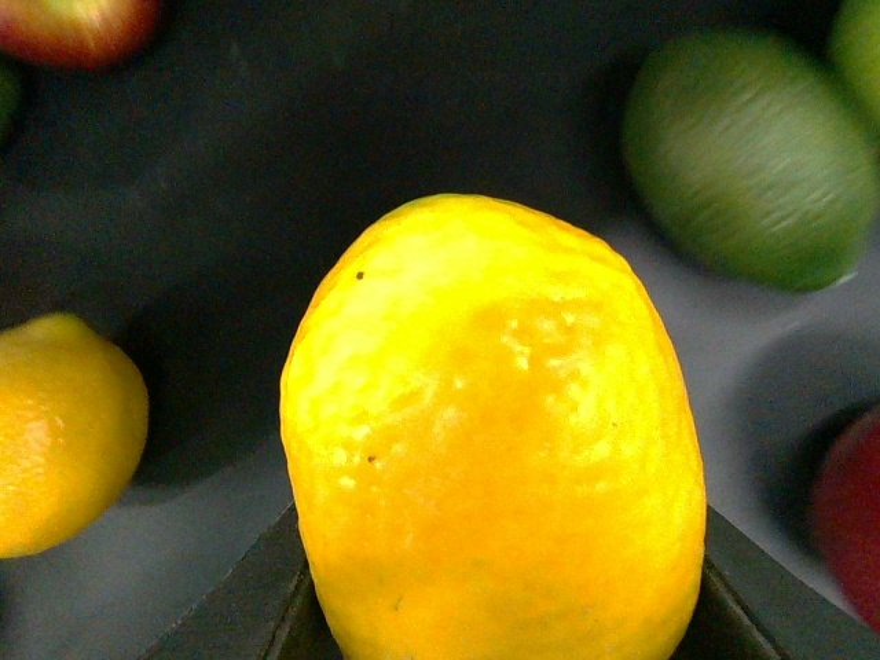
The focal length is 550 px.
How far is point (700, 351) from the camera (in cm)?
19.0
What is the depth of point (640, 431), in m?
0.062
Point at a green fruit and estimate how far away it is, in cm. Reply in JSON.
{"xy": [750, 157], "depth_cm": 15.1}
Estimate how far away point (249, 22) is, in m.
0.232
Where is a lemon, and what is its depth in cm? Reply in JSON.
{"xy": [497, 426], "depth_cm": 5.9}
